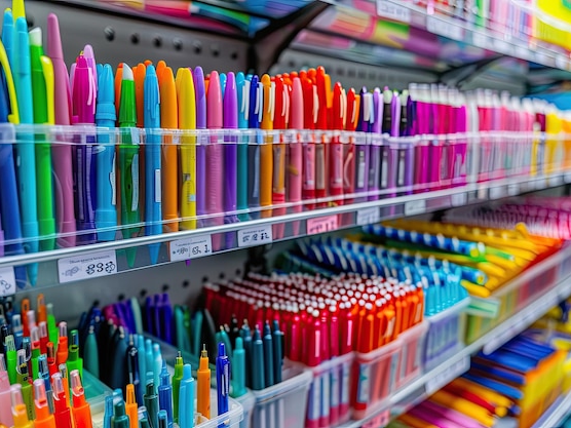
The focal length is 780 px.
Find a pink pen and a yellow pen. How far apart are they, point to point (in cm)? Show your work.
Pink pen: pixel (62, 145), depth ≈ 51.5 cm
Yellow pen: pixel (188, 146), depth ≈ 58.0 cm
Difference in the image plane ≈ 7.4 cm
Depth difference = 58.0 - 51.5 = 6.5 cm
Straight-line distance = √(difference in the image plane² + depth difference²) = √(7.4² + 6.5²) = 9.8 cm
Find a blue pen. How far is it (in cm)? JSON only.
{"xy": [27, 147], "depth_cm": 49.5}
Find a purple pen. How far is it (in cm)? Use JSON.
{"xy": [229, 154], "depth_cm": 61.8}
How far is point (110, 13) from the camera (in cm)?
75.7
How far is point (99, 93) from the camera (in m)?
0.53
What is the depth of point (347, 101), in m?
0.70
